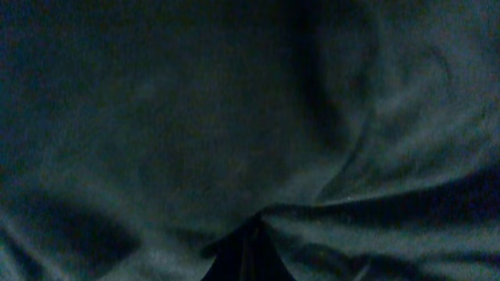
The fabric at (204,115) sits 3.2 inches from the camera.
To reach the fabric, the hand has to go left.
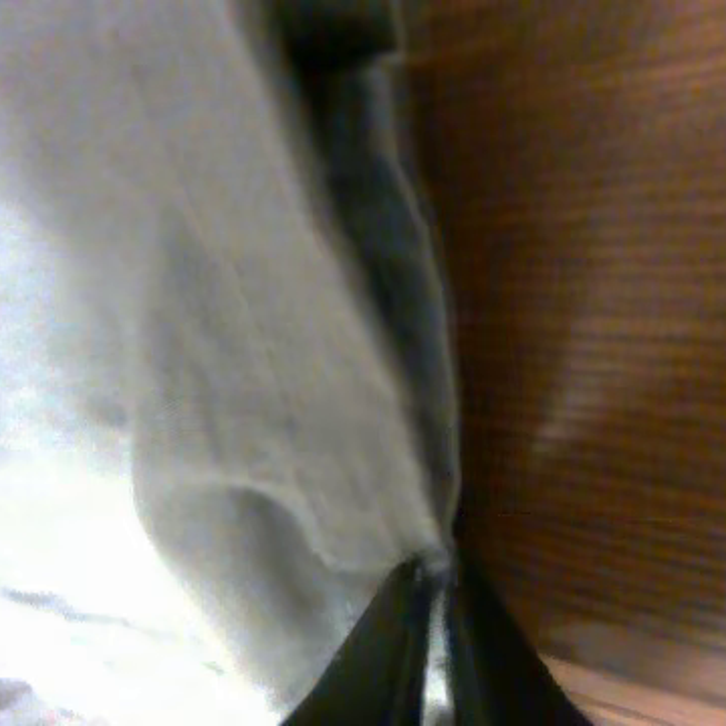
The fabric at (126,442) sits 4.6 inches from the camera.
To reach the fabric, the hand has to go left.
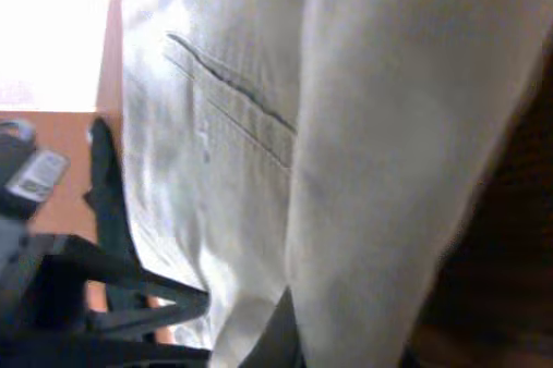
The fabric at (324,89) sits 3.9 inches from the camera.
